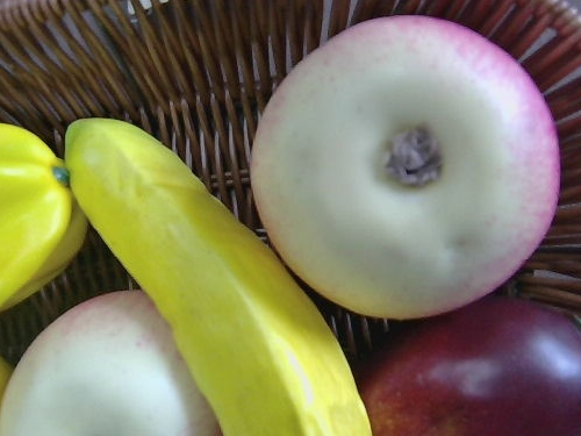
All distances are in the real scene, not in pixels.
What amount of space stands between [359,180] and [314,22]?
0.076 m

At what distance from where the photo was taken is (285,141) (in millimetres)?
136

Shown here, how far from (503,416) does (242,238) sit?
0.086 m

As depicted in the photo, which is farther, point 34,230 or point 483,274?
point 34,230

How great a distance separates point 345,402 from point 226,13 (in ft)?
0.411

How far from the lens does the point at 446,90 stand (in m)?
0.125

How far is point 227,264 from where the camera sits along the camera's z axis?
14.3cm

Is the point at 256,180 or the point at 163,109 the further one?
the point at 163,109

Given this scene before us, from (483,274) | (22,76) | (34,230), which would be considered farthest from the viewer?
(22,76)

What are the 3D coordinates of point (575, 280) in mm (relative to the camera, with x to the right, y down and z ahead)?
(93, 21, 180)

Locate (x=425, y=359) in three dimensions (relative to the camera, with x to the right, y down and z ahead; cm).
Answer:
(3.8, 4.0, 15.3)

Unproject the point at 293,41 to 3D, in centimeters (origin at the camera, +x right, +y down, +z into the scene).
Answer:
(0.1, -5.9, 18.3)

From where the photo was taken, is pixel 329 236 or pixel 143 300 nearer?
pixel 329 236

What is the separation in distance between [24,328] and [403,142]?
0.176m

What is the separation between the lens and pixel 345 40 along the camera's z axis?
13.8cm

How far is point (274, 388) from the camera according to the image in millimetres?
131

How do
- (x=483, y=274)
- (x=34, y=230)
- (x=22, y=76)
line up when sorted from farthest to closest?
(x=22, y=76) → (x=34, y=230) → (x=483, y=274)

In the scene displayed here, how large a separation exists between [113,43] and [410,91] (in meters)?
0.107

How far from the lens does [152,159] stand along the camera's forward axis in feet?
0.533

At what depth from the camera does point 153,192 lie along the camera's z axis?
0.152m

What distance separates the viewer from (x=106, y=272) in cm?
21.1

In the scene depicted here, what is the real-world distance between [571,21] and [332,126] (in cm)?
7.7

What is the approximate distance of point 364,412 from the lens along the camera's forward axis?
14.7 cm
